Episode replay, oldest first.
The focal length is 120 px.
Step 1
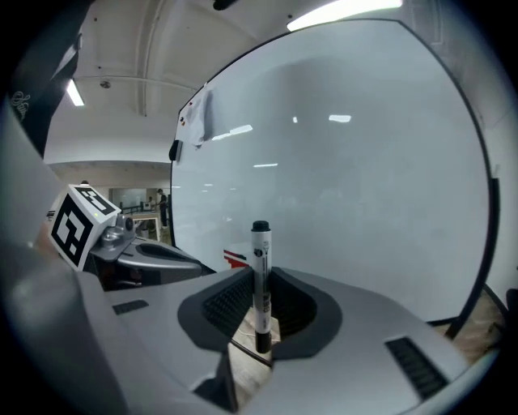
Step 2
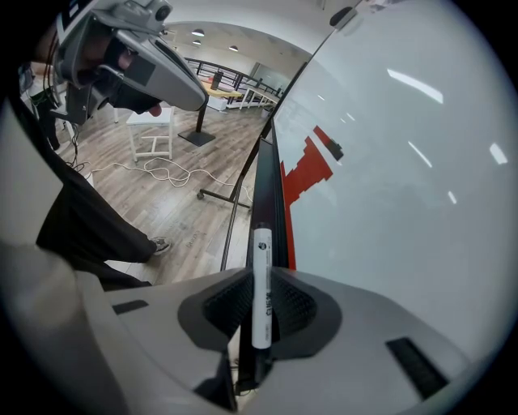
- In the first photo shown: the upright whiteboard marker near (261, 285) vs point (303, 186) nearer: The upright whiteboard marker near (261, 285)
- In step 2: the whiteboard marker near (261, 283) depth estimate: 4.0 inches
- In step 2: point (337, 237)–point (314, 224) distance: 1.1 inches
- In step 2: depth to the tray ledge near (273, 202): 7.2 inches
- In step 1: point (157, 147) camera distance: 87.8 inches
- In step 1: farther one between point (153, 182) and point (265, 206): Point (153, 182)
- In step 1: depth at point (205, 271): 16.5 inches
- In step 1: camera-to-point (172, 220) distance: 25.3 inches
